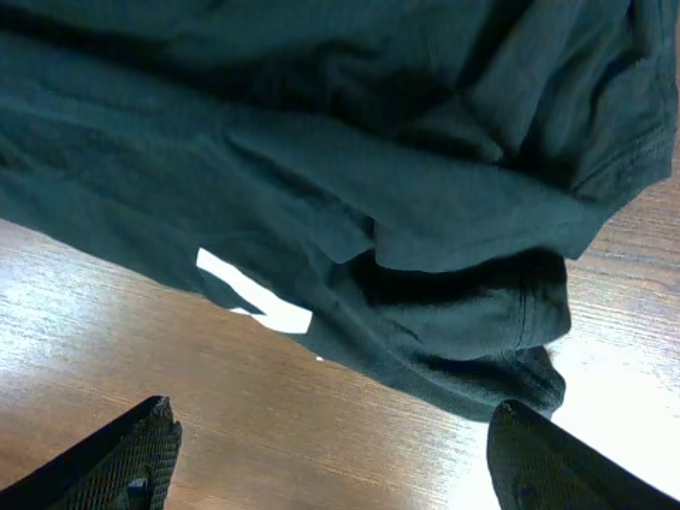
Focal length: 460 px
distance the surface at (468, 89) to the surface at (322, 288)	131 mm
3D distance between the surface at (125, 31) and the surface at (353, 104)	146 mm
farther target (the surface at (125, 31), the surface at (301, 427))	The surface at (301, 427)
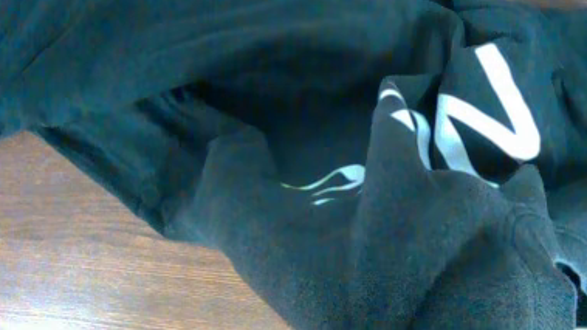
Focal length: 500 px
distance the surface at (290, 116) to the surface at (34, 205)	234 mm
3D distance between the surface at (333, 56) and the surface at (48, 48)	230 mm
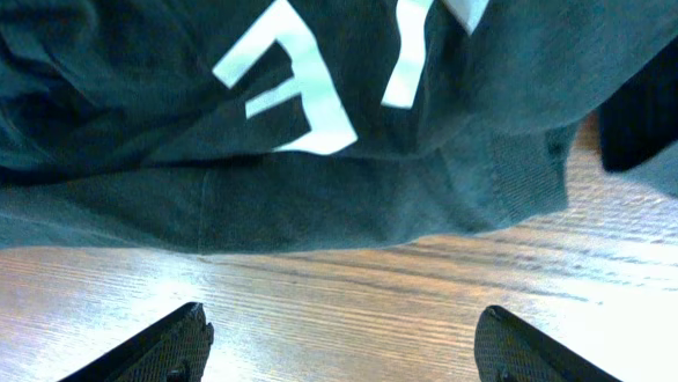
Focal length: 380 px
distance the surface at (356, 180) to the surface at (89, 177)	139 mm
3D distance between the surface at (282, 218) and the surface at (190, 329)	85 mm
